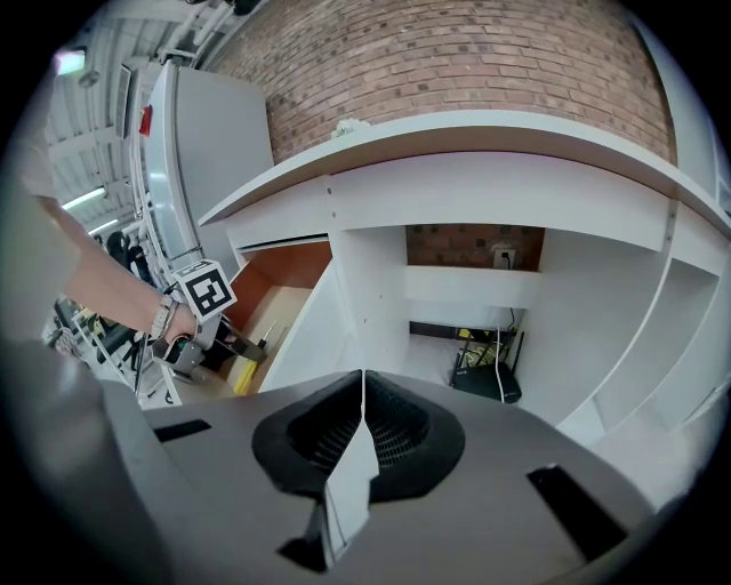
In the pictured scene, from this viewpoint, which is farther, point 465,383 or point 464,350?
point 464,350

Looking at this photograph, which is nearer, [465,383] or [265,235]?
[265,235]

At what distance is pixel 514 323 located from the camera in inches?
24.20

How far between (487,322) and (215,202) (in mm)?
1274

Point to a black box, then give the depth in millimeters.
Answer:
(487, 381), 558 millimeters

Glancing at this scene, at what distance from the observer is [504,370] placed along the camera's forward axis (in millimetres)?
570

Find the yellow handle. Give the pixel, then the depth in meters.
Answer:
(246,374), 0.251 meters

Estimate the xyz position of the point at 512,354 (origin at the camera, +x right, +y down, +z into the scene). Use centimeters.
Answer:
(61.8, 27.2, 58.0)

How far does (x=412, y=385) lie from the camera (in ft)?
0.28

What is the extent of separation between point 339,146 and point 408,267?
0.56m

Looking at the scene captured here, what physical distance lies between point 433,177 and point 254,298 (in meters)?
0.47

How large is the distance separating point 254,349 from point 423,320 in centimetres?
75.8

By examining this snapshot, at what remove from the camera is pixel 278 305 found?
15.83 inches

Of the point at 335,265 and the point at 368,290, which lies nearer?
the point at 335,265

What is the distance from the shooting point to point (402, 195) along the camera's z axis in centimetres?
18.2

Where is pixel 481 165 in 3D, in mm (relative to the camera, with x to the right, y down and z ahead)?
(116, -126, 132)

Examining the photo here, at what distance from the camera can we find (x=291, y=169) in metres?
0.15

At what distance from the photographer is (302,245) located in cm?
28.2

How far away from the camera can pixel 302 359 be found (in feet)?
0.69
